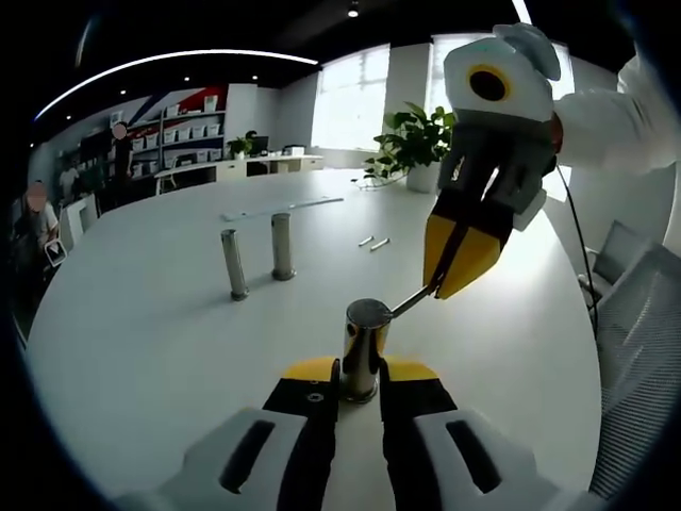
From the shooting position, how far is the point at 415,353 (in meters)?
0.153

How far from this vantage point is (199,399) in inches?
3.69

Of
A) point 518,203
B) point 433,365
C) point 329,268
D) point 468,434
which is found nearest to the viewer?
point 468,434

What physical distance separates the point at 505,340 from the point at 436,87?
2.967 meters

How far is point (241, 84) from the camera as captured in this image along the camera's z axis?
3.635 meters

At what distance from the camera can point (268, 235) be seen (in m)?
0.318

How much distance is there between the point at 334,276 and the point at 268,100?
611.1cm

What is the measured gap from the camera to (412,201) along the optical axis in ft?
2.063

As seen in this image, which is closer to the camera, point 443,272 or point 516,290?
point 443,272

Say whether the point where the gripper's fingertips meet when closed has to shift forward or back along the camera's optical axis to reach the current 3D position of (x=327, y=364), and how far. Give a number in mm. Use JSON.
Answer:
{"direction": "back", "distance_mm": 18}

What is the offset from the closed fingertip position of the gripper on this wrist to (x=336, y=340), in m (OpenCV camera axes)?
(-0.017, 0.001, 0.044)

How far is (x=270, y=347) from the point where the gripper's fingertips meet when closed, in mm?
70

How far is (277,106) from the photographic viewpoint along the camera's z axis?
178.87 inches

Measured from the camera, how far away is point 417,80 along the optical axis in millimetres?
2076

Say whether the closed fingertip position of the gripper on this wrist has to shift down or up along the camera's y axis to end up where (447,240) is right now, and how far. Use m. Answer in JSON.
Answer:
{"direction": "up", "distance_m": 0.071}

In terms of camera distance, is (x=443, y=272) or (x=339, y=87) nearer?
(x=443, y=272)

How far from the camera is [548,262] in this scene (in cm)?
34.4

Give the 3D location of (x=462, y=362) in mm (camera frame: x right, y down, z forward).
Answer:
(81, 77, 144)

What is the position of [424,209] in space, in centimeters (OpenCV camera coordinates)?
(18.0, -13.3, 56.0)

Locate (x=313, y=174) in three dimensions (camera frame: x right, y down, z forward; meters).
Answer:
(-0.197, -0.408, 1.005)

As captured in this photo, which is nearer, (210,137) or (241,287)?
(241,287)

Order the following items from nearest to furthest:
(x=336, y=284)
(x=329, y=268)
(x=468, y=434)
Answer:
(x=468, y=434) < (x=336, y=284) < (x=329, y=268)

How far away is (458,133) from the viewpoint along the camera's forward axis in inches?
5.64

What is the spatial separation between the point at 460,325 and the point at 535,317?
0.112 meters

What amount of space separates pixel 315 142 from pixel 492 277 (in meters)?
4.498

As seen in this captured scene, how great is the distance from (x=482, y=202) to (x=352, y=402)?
0.483 ft

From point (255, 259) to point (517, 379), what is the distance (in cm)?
29.4
